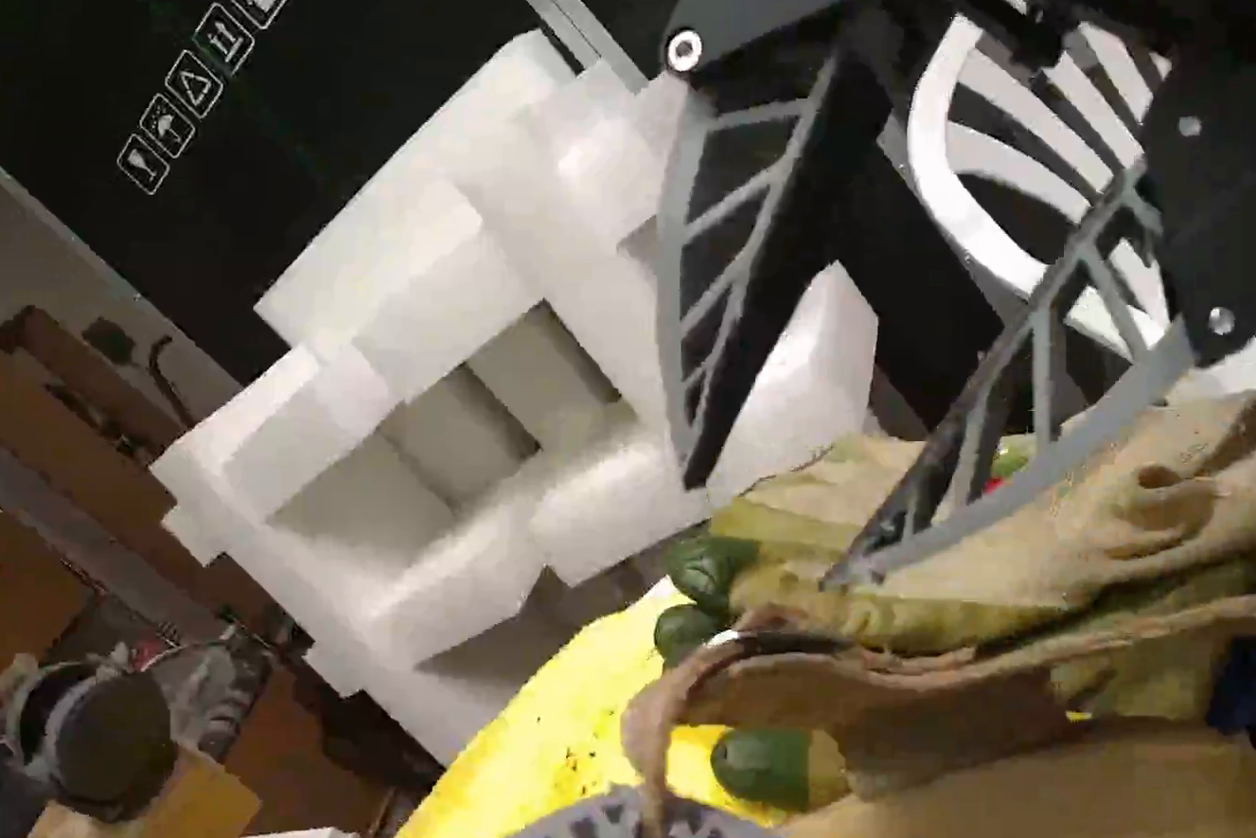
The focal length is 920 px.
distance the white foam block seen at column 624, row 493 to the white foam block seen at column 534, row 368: 263 mm.
